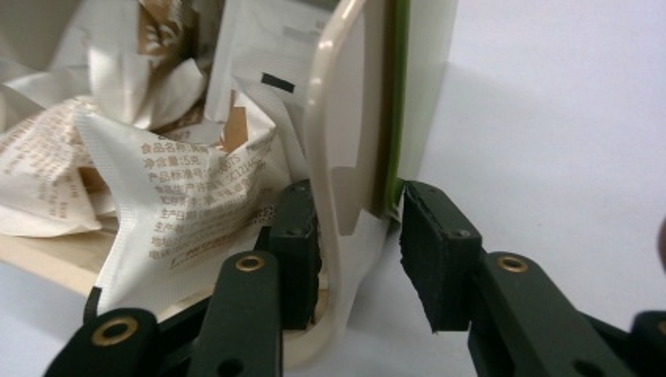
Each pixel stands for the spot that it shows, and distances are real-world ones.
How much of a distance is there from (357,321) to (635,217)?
121 millimetres

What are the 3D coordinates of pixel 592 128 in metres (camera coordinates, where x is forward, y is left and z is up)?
(0.165, -0.127, 0.029)

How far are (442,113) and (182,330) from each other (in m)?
0.16

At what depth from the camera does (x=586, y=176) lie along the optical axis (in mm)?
151

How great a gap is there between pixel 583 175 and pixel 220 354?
0.17 metres

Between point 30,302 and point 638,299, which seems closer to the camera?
point 638,299

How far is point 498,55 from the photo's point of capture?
204 mm

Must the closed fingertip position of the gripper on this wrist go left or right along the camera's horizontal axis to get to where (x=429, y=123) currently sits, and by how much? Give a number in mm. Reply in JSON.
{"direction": "right", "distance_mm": 42}

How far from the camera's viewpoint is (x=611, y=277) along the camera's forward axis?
127 millimetres

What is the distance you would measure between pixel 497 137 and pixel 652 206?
0.219ft

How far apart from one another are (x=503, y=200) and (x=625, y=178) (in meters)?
0.05

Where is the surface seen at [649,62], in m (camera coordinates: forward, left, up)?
(0.184, -0.171, 0.068)

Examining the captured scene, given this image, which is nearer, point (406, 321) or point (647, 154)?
point (406, 321)

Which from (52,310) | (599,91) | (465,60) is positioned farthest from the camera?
(465,60)

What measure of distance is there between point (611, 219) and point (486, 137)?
0.205ft

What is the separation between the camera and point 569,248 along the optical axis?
135 millimetres

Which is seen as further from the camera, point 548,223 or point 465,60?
point 465,60

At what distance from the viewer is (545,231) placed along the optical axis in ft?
0.46

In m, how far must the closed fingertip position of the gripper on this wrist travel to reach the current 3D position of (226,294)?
0.06

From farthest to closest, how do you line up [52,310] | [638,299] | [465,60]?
[465,60]
[52,310]
[638,299]

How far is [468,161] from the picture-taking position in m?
0.17

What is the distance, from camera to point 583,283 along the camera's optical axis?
0.13 meters

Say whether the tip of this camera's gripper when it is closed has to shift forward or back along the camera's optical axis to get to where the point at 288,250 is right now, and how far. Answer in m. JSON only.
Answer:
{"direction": "back", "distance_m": 0.040}

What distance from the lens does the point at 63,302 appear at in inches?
6.07

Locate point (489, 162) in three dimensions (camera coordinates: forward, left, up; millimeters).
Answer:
(163, -75, 12)

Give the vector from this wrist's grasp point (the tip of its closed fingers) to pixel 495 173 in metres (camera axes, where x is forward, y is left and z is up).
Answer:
(0.047, -0.067, 0.013)

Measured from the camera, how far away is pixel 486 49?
0.21 metres
